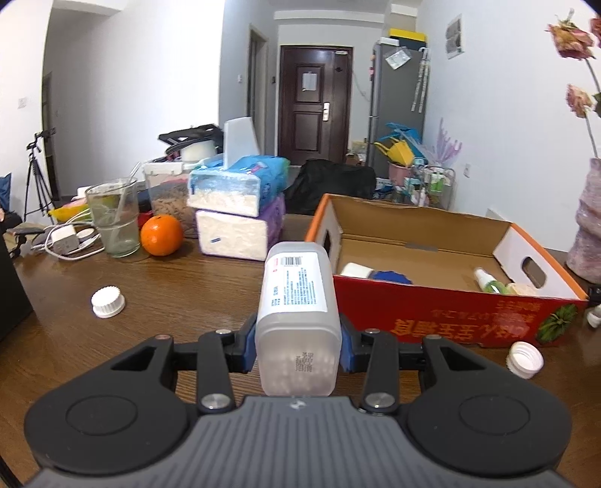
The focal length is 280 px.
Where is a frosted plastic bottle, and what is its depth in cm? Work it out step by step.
Position in the image: (297, 334)
Edges: (257, 319), (339, 319)
Span in the image = 339 - 257 = 82 px
Actual span ≈ 3.6 cm
Distance from the camera = focal length × actual span / span in the image = 280 × 3.6 / 82 = 12.3 cm
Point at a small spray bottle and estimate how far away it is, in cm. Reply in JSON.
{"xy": [489, 285], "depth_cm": 29.4}
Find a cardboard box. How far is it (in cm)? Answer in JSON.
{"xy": [432, 246], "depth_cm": 43.0}
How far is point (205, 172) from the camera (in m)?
0.334
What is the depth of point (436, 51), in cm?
195.4
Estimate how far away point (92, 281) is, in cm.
31.3
